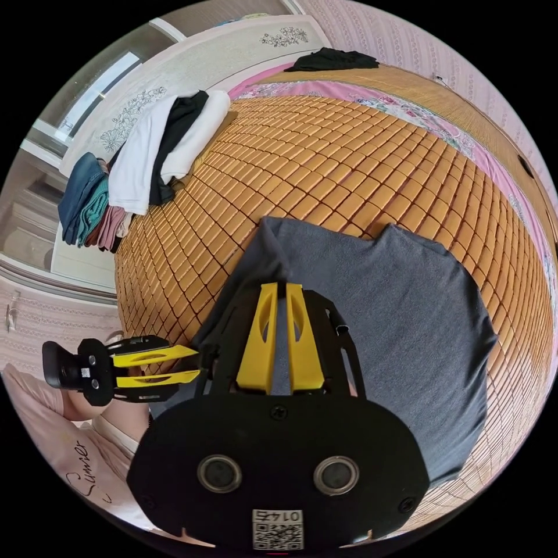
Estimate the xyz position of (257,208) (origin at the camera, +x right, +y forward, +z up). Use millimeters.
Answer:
(-31, 224, 111)

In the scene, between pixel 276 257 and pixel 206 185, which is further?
pixel 206 185

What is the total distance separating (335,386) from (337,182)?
0.235 meters

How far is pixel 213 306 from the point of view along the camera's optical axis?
213 millimetres

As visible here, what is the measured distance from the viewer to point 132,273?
0.334 metres

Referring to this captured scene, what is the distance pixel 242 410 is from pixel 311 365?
1.34 inches

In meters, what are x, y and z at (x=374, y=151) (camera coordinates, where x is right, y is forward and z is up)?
(0.154, 0.182, 0.212)

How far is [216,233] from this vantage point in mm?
241

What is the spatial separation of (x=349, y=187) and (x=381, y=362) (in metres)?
0.217

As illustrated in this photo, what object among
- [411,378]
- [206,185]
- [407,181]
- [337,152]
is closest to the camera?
[411,378]

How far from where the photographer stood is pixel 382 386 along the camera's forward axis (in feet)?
0.429

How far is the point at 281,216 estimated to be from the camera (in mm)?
209

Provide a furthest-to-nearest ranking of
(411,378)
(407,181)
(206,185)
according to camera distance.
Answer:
(206,185)
(407,181)
(411,378)

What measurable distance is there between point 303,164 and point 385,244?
0.591 ft

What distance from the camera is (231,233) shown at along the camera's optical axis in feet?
0.758

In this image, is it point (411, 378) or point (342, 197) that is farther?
point (342, 197)

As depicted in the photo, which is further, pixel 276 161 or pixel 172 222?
pixel 172 222

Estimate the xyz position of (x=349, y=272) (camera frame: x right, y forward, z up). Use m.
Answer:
(0.076, 0.166, 0.012)

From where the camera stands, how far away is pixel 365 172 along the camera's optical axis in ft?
0.590

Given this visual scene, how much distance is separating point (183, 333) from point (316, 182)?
0.302m

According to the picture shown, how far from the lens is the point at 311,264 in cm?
18.2

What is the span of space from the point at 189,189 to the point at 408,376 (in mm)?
498

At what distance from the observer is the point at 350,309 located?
16.0 centimetres
